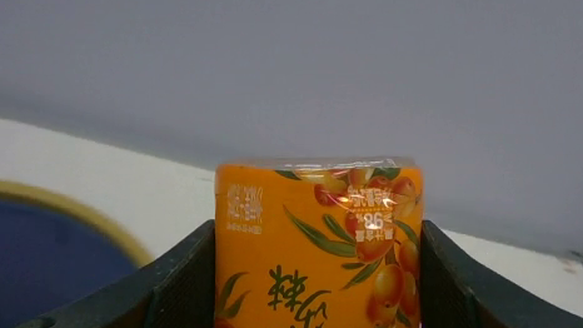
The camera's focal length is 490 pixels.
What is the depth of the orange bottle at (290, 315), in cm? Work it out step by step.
Physical size ≈ 5.1 cm
Edge pixels: (216, 315), (418, 316)
Apparent size = √((418 - 216)² + (316 - 315)²) = 202 px
Depth = focal length × physical size / apparent size = 490 × 5.1 / 202 = 12.4 cm
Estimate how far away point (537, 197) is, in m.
0.841
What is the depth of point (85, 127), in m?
0.711
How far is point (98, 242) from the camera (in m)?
0.313
